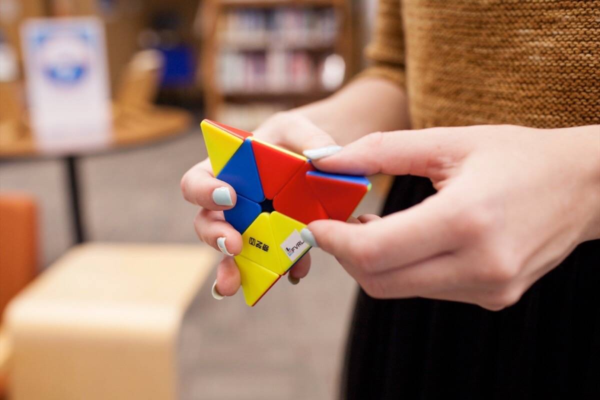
how far away is the red triangle piece near (299, 199) from the camera in this shot

roughly 47.0 cm

how far away is the white card near (68, 83) from the camera in this shot

roughly 161.5 cm

how far away is point (415, 246) from the camera in this shot

roughly 39.2 cm

how far away is point (539, 23) from the camera in this shot

roughly 49.7 cm

how far away is the blue triangle piece near (243, 173) from the camera in this shot

roughly 48.0 cm

how far away is point (273, 308) from the camera in this shot

roughly 174.6 cm

Which of the pyraminx puzzle near (274, 202) or point (384, 35) is the shorter distance from the camera?

the pyraminx puzzle near (274, 202)

